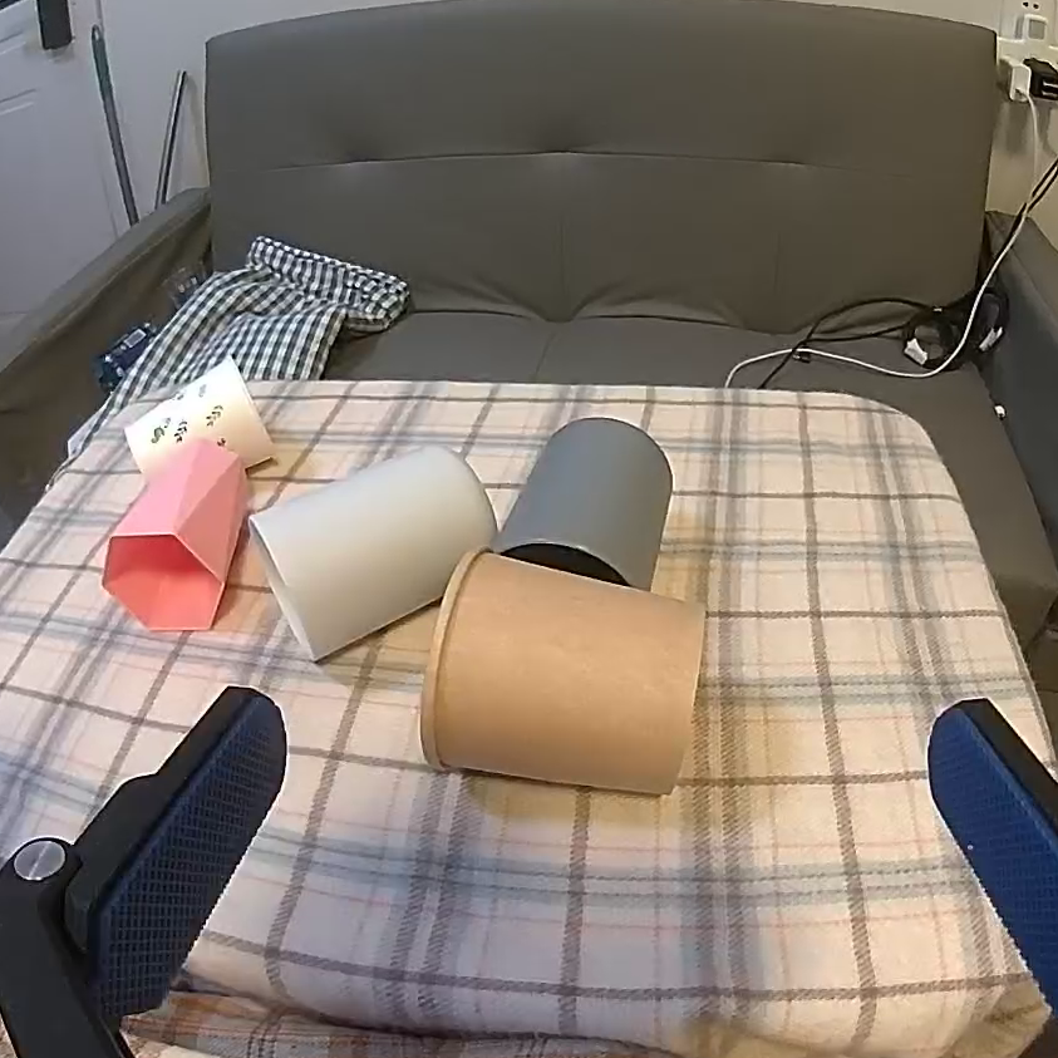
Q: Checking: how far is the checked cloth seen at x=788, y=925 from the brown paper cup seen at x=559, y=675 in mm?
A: 124mm.
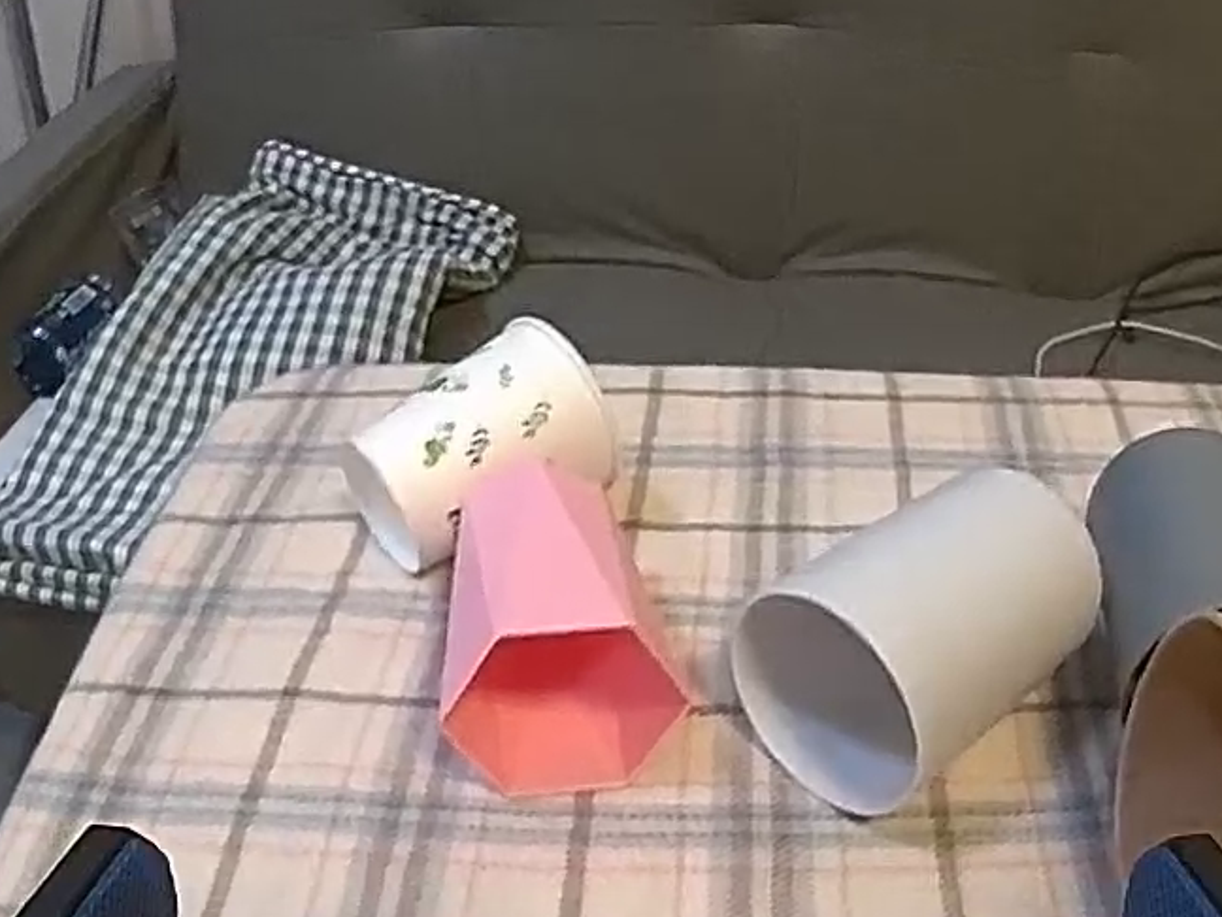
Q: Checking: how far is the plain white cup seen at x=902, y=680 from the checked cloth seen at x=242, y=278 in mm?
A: 779mm.
